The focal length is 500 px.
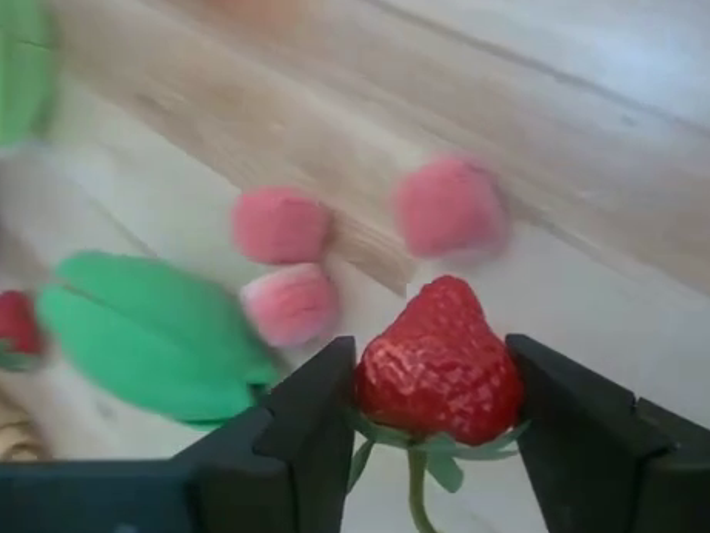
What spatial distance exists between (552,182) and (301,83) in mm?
93

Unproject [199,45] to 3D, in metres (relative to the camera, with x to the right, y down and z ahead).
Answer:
(-0.061, -0.087, 0.200)

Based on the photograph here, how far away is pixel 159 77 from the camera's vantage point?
211 millimetres

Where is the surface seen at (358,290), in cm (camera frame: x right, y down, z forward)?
(0.1, 0.8, 16.6)

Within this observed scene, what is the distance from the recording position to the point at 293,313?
15.3 centimetres

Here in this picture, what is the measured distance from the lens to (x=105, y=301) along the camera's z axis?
0.545 feet

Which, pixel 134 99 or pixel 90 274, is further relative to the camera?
pixel 134 99

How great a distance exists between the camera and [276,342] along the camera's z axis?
0.158 metres

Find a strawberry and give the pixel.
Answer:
[439, 365]

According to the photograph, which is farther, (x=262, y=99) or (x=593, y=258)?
(x=262, y=99)

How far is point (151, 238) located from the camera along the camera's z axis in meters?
0.215

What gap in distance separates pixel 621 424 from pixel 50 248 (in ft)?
0.860

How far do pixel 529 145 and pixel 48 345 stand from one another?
0.783 ft

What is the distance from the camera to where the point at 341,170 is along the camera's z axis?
0.553 ft

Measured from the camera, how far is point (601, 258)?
0.424ft

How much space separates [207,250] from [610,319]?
0.145 meters

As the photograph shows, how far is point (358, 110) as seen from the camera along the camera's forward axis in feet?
0.542
